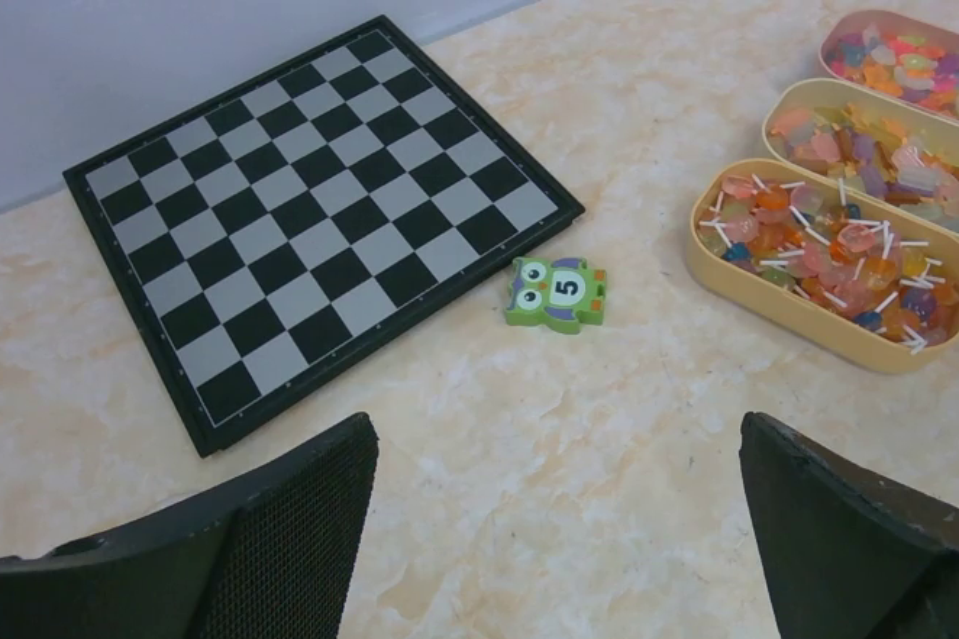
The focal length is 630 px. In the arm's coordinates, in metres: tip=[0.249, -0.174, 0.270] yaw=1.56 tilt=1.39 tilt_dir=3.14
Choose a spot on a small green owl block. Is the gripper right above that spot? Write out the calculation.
Small green owl block: at (558, 290)
Where the gripper would land: (585, 595)
Offset right in the image ≈ -0.014 m
Offset up in the image ≈ 0.200 m
Image right, in the arm's axes = (cos(yaw), sin(yaw)) = (cos(1.56), sin(1.56)) = (0.011, 1.000)
Image up, in the arm's axes = (-sin(yaw), cos(yaw)) = (-1.000, 0.011)
Move = offset right × image right + offset up × image up = -0.014 × (0.011, 1.000) + 0.200 × (-1.000, 0.011) = (-0.200, -0.012) m
New position = tip + move = (0.249, -0.174) + (-0.200, -0.012) = (0.049, -0.186) m
Distance to move = √((-0.200)² + (-0.012)²) = 0.200 m
Lined up (within 0.02 m)? 0.200 ≥ 0.02, so no
